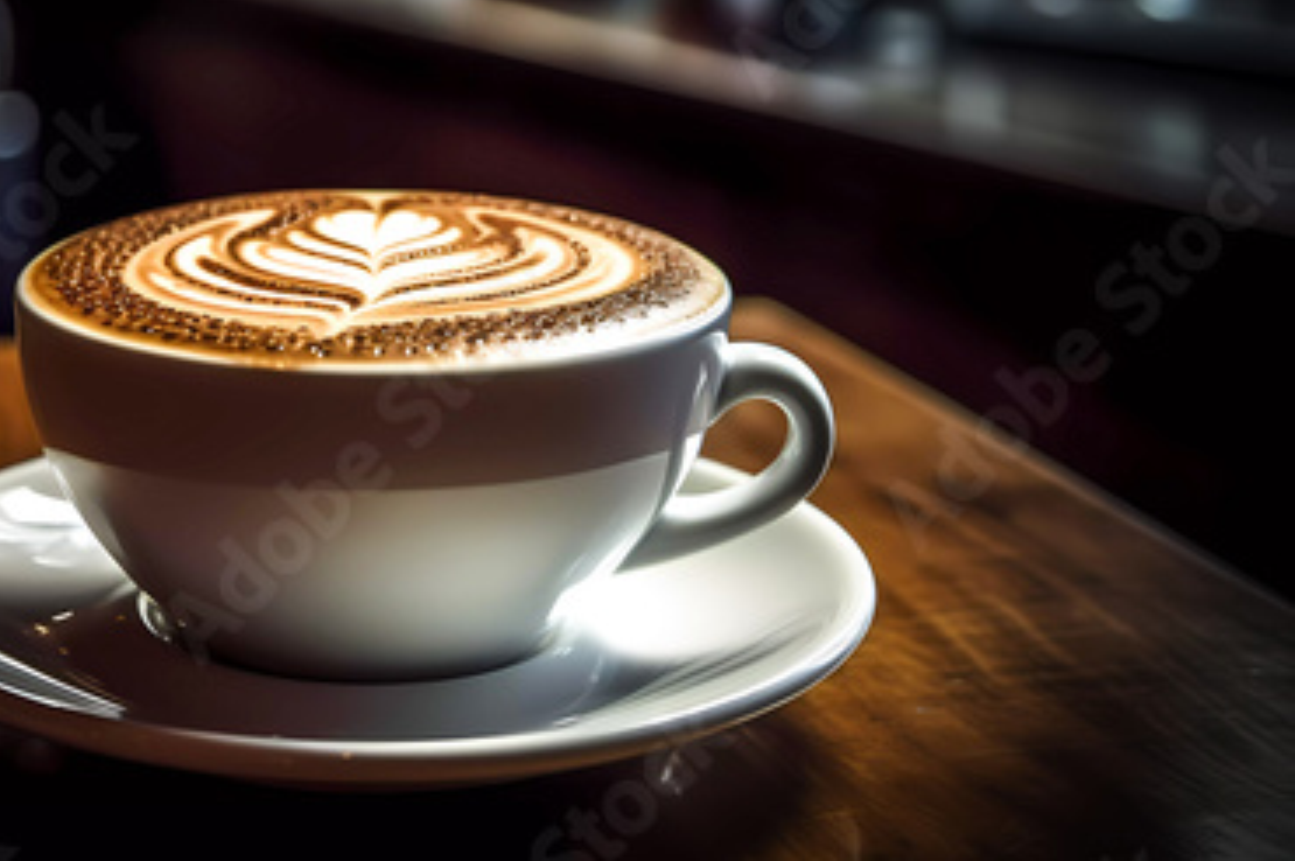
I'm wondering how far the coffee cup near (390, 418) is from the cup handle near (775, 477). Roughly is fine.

74 millimetres.

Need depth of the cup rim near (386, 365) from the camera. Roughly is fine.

389 millimetres.

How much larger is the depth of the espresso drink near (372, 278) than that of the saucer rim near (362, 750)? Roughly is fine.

66 millimetres.

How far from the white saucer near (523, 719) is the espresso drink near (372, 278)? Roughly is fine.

78 millimetres.

